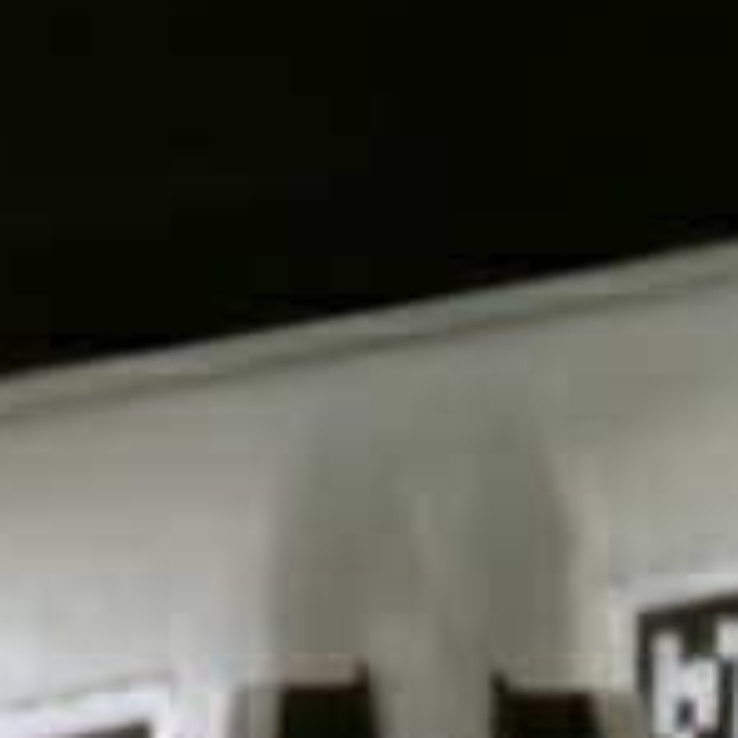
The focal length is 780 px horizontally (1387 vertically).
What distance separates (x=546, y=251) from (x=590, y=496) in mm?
18

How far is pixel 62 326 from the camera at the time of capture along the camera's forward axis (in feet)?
0.295

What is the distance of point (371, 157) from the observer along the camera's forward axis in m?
0.091

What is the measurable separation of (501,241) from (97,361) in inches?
1.82

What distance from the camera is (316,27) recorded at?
8.8 cm

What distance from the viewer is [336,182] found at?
0.091 m

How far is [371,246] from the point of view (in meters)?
0.093

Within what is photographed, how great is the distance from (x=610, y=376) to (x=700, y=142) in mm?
28

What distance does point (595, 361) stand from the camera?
0.079 meters

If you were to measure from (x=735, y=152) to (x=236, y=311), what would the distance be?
0.061 m

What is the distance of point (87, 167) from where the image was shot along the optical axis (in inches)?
3.47

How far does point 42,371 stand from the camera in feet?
0.273

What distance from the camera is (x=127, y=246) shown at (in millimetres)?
90

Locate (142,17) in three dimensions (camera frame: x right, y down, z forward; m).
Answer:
(-0.025, -0.022, 0.086)

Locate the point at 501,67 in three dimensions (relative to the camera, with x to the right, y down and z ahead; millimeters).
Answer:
(15, -20, 91)

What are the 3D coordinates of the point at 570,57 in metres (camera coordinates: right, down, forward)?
(0.024, -0.021, 0.091)

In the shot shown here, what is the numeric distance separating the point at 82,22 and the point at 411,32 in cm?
3.6
